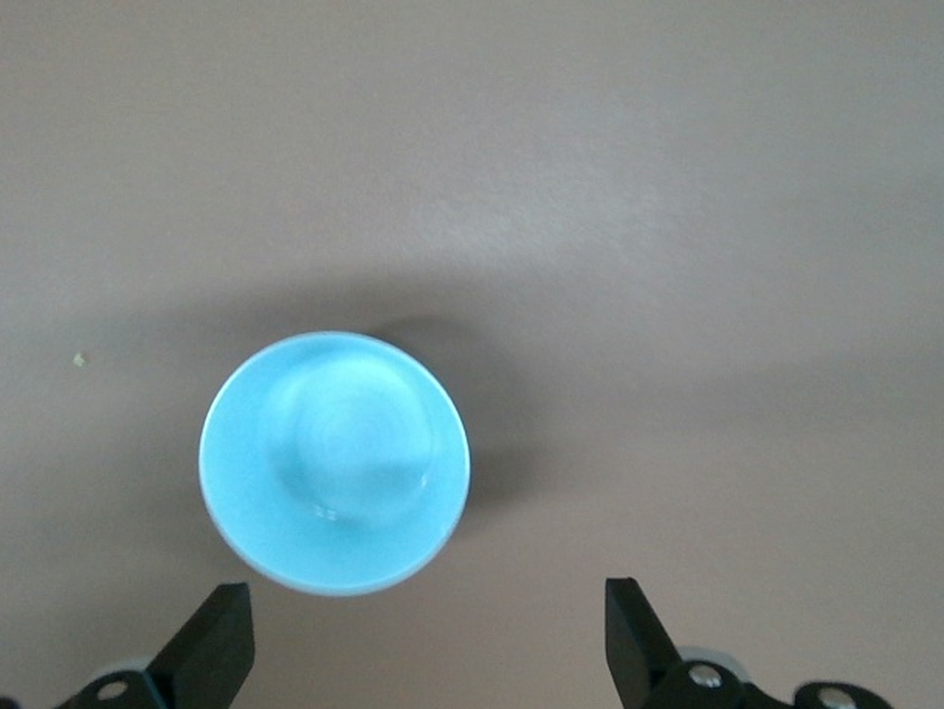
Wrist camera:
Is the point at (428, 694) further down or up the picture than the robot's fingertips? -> down
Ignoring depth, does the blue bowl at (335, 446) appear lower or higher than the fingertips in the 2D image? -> higher
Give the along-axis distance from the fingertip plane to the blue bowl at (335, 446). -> 147 millimetres
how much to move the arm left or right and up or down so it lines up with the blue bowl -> left by 56 millimetres; up by 6 millimetres
